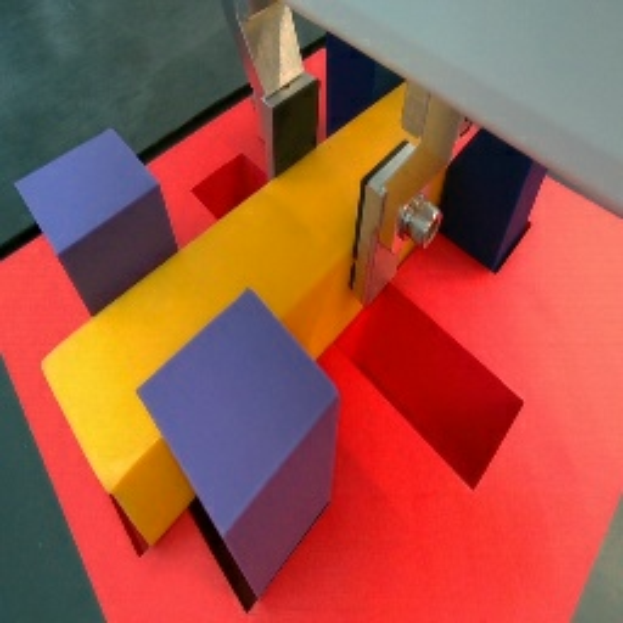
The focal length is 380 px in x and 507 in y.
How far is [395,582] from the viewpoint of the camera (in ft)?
0.356

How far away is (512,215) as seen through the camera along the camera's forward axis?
0.144m

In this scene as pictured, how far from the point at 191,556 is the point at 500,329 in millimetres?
127

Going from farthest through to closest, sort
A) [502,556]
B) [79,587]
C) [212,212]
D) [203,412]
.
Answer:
[212,212] → [79,587] → [502,556] → [203,412]

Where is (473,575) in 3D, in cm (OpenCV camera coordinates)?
(4.9, 5.7, 10.9)

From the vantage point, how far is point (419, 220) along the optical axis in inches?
4.19

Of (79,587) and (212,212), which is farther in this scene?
(212,212)

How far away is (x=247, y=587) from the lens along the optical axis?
0.115 metres

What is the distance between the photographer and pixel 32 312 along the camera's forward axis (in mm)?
162

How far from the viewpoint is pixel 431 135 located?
3.82 inches

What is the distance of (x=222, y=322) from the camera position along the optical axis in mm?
85

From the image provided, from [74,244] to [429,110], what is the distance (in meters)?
0.096

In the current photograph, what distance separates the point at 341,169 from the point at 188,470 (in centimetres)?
10.3

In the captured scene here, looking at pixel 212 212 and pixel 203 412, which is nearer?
pixel 203 412

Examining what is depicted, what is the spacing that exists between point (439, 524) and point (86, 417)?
10.2cm

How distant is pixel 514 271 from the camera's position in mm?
163

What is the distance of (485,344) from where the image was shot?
146mm

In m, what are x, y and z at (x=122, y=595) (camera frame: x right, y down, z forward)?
(-0.053, 0.061, 0.109)

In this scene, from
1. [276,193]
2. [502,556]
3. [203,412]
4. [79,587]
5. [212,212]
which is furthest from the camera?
[212,212]

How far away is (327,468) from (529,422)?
8.0cm

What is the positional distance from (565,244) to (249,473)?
0.551 ft

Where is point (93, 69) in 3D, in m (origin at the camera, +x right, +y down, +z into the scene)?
(-0.158, -0.138, 0.283)

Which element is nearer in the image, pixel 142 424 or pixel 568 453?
pixel 142 424
